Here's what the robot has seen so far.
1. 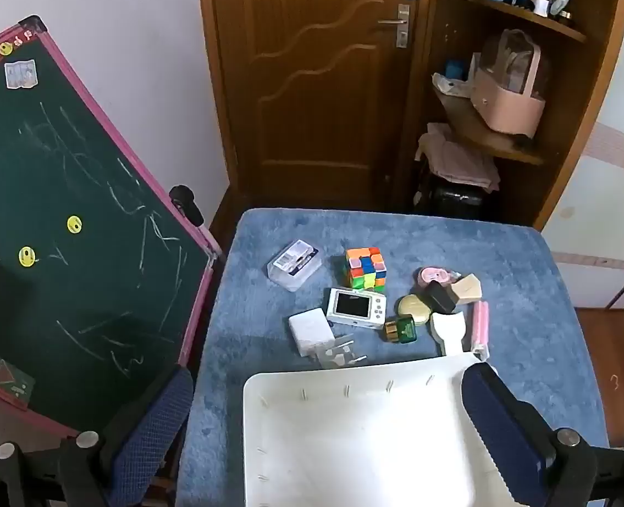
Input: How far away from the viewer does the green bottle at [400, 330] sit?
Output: 46.9 cm.
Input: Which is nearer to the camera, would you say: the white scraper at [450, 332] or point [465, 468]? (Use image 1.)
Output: Point [465, 468].
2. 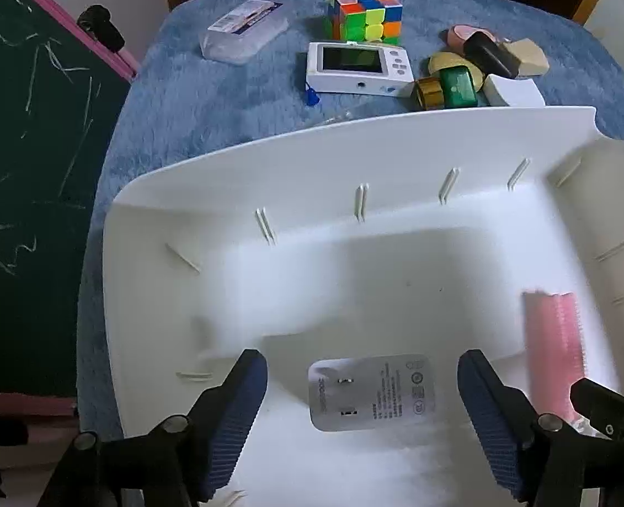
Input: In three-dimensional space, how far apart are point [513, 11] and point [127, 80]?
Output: 60.3 cm.
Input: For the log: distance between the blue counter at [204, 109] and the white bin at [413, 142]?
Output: 19.3 cm.
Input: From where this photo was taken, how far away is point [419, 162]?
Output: 17.6 cm.
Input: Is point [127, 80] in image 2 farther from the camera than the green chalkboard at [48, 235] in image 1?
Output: Yes.
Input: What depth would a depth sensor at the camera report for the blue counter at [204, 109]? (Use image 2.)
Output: 26.6 cm.
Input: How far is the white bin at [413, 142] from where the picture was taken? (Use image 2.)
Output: 15.9 cm.
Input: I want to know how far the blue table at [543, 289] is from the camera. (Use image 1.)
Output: 54.1 cm.
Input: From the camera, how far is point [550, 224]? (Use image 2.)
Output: 20.8 cm.
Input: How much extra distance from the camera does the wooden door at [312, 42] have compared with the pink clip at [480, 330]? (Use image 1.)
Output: 70.1 cm.
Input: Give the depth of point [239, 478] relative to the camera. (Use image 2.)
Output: 16.5 cm.
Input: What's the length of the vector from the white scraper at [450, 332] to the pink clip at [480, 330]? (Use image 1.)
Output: 5.4 cm.
